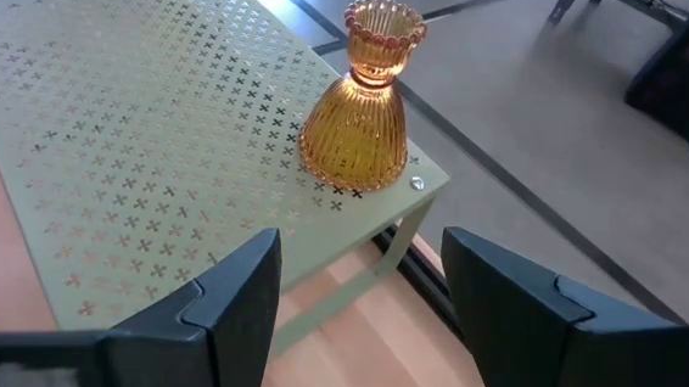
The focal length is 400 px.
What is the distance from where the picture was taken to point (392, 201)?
23.6cm

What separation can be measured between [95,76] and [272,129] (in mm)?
125

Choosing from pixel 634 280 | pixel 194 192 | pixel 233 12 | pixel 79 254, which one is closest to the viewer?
pixel 79 254

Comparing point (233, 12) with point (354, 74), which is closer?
point (354, 74)

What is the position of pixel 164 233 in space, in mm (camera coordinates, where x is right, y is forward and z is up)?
(-91, 199, -20)

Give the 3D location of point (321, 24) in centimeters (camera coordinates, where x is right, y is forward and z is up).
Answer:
(-12.2, 209.1, 90.2)

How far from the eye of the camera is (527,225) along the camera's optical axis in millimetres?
1538

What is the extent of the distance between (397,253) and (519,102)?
1896 millimetres

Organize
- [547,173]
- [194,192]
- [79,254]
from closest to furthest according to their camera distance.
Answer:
[79,254] → [194,192] → [547,173]

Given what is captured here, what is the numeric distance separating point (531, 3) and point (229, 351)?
316.6 centimetres

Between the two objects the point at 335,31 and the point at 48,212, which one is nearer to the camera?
the point at 48,212

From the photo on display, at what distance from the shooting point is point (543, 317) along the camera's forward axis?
0.218 ft

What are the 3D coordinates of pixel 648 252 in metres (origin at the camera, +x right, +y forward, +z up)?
(1.169, 1.556, -0.227)

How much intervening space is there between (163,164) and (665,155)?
93.21 inches

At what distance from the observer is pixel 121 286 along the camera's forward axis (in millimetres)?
179

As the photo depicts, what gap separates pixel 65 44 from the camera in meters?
0.27

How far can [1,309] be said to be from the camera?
28.7cm

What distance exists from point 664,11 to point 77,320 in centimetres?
300.9

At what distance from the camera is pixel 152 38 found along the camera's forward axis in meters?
0.29

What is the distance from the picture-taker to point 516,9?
2.56m

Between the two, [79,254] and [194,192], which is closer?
[79,254]

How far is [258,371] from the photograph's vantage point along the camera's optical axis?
84 mm

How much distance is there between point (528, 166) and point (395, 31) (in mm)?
1721
